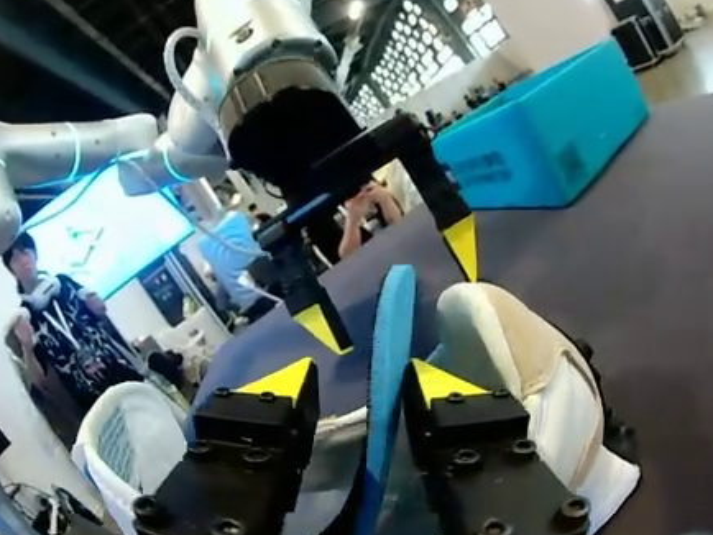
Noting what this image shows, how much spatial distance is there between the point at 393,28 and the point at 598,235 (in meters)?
8.381

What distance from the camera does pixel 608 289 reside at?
213 millimetres

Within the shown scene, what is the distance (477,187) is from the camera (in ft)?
1.715

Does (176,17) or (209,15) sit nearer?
(209,15)

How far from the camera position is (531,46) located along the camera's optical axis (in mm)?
4513

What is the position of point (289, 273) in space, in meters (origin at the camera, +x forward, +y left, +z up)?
(0.222, 0.043, -0.004)

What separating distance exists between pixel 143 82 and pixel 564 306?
7466 mm

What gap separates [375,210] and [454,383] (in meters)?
1.438

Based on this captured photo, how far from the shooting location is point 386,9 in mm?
6389

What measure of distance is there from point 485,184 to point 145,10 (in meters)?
6.519

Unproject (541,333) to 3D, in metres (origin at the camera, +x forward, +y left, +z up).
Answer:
(0.102, -0.061, -0.023)

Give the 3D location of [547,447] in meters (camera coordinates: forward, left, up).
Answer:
(0.078, -0.053, -0.053)

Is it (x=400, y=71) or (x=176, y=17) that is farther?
(x=400, y=71)

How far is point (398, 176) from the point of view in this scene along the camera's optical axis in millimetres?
2120

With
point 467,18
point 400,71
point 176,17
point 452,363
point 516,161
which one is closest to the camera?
point 452,363

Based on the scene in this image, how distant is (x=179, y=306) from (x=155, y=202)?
3.334 meters

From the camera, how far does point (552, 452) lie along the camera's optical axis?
7.7 cm

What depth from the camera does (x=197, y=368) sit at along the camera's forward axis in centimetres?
379.2

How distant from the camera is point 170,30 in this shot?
454.6cm

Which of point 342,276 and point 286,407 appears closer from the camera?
point 286,407

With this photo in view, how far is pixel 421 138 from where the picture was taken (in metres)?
0.196

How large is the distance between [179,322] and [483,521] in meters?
5.211

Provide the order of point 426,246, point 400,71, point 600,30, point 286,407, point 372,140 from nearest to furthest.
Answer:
point 286,407, point 372,140, point 426,246, point 600,30, point 400,71
